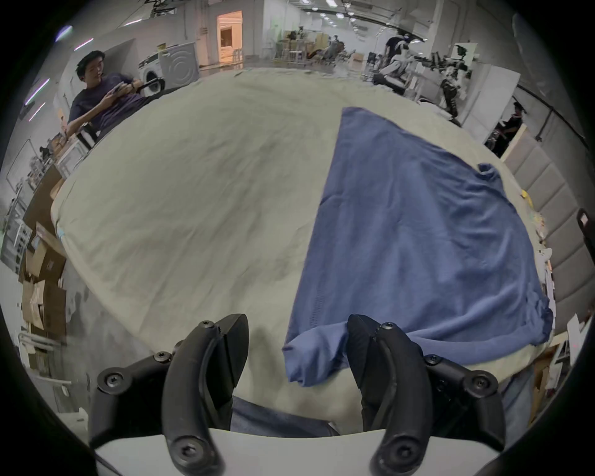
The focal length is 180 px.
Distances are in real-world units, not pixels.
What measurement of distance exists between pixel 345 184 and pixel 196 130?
0.29 meters

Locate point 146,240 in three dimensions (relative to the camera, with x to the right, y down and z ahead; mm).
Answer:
(-164, 3, 146)

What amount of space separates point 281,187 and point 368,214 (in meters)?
0.10

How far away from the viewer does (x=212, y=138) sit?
0.24 metres

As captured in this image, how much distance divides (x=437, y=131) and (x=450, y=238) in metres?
0.53

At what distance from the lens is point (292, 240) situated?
16.4cm

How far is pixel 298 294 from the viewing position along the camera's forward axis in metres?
0.14

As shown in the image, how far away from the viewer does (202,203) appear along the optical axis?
0.18m

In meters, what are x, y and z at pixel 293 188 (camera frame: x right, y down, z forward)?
(-0.004, -0.057, 0.195)

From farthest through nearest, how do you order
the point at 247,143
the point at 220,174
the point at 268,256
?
the point at 247,143 → the point at 220,174 → the point at 268,256

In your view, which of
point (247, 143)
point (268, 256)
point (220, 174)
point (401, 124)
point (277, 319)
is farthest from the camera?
point (401, 124)

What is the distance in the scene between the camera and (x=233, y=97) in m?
0.36

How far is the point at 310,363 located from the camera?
0.11 m

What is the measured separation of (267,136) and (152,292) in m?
0.26

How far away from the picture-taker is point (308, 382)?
0.351 feet

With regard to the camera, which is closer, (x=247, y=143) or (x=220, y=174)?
(x=220, y=174)

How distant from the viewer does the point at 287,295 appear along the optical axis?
141 millimetres

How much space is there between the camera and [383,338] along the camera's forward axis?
6.8 cm

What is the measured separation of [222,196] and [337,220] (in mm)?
128

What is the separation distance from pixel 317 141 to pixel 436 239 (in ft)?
0.72

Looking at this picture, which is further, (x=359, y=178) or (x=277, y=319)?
(x=359, y=178)

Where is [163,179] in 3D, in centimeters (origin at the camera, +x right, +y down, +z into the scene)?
(-18.8, -8.3, 19.3)

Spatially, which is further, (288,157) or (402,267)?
(288,157)
